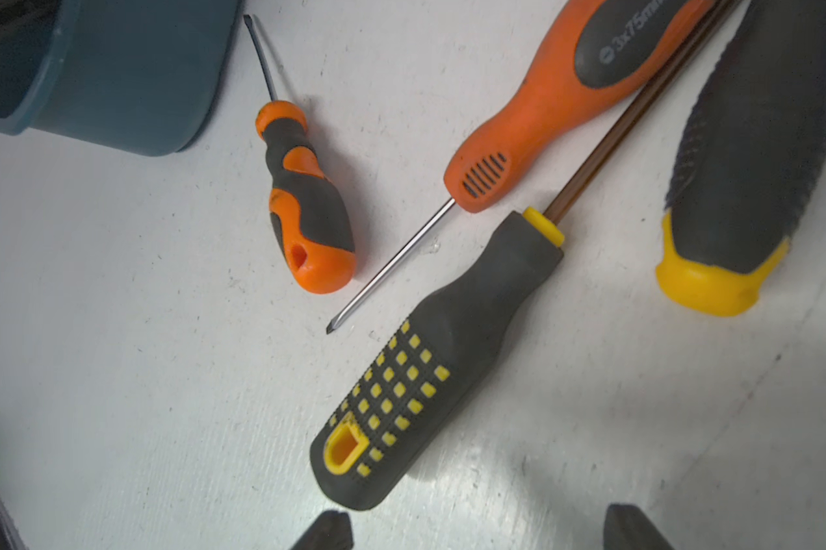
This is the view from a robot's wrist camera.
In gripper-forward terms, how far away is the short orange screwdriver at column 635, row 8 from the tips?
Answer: 5.0 centimeters
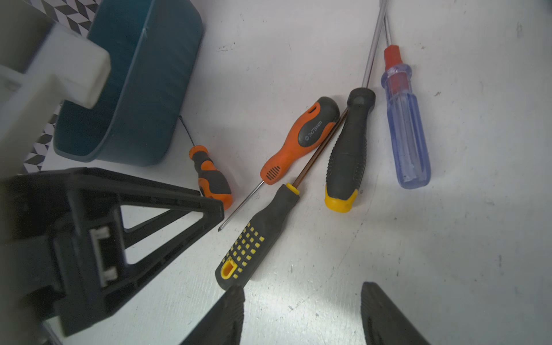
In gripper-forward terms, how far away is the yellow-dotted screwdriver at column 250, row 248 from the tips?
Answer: 4.8 centimeters
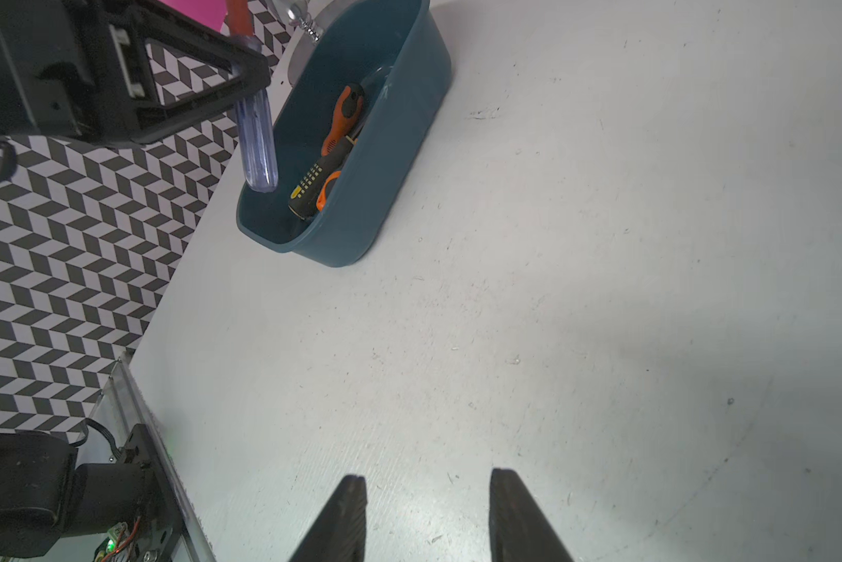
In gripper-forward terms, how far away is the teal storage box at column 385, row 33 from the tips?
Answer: 35.8 centimeters
